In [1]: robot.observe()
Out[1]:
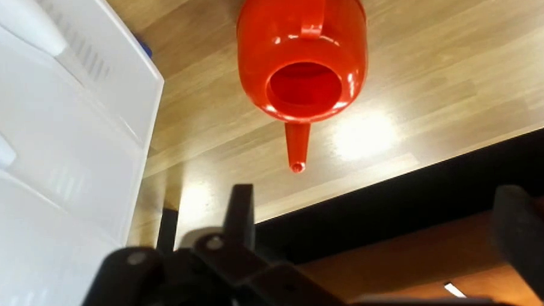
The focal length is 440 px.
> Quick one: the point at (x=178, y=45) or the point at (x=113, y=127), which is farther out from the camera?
The point at (x=178, y=45).
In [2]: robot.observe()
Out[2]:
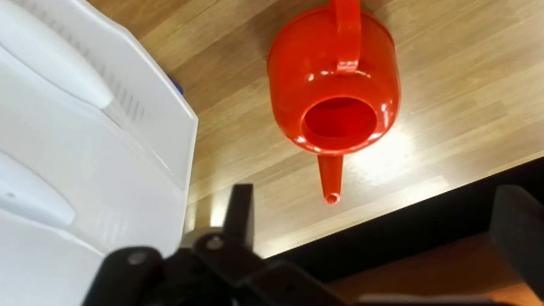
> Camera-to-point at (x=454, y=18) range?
0.373 m.
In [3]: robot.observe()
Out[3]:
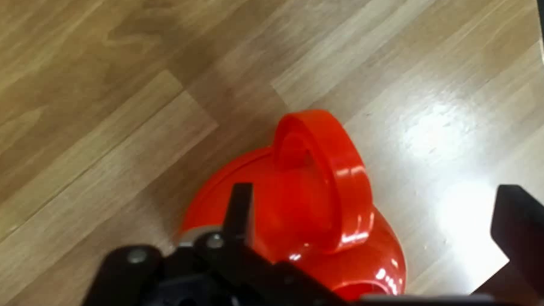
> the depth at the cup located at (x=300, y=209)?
0.201 m.
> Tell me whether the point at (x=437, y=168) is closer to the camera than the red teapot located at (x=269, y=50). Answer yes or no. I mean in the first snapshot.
No.
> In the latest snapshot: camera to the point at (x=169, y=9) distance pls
0.198 m.
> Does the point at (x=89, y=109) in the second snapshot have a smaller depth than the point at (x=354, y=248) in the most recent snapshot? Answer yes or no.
No.
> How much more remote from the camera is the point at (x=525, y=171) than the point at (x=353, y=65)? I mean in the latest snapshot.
0.120 m.
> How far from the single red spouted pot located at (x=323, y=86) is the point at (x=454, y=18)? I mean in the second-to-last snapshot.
0.146 m.
